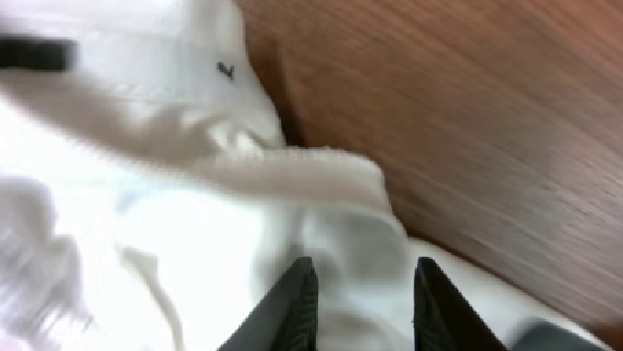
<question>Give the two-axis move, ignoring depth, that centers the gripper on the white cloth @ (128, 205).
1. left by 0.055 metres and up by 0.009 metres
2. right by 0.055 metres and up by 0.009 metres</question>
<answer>1</answer>
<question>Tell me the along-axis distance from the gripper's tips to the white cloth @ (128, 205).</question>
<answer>0.013 metres</answer>
